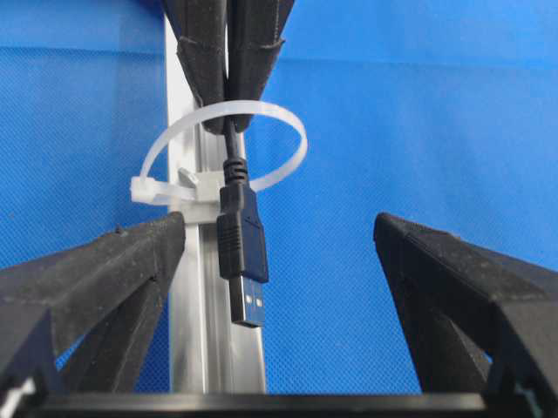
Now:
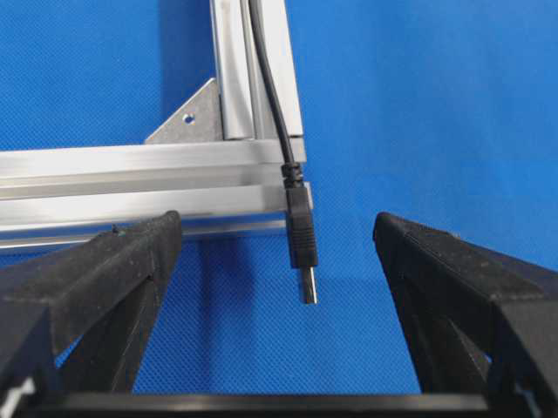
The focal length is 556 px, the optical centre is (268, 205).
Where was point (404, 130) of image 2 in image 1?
out of view
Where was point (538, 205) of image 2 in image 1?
out of view
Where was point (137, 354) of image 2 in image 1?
on the gripper
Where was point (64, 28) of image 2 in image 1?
out of view
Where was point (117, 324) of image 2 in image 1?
on the gripper
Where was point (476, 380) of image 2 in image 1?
on the gripper
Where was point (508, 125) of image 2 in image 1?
out of view
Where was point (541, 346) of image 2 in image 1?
on the gripper
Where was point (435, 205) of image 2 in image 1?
out of view
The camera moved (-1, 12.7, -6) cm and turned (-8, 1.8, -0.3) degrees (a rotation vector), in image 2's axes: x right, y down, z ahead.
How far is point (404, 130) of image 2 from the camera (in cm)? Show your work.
Same point in image 1: out of view, so can't triangulate
Depth by eye ~ 24.7 cm
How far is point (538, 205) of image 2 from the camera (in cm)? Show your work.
Same point in image 1: out of view, so can't triangulate
Depth by eye ~ 24.4 cm
